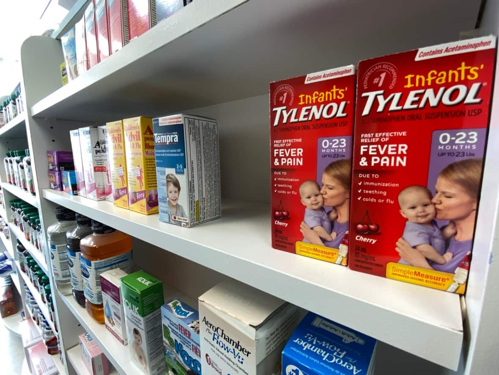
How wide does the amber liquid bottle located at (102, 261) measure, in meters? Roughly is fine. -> 0.10 meters
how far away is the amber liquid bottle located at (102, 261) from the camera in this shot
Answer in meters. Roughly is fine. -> 0.52 meters
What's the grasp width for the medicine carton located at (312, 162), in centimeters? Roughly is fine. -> 6 centimeters
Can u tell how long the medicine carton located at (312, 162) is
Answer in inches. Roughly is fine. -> 6 inches
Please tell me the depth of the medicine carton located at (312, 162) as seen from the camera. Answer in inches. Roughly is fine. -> 9 inches
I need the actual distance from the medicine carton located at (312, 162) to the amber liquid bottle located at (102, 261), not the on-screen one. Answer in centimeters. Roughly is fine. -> 46 centimeters
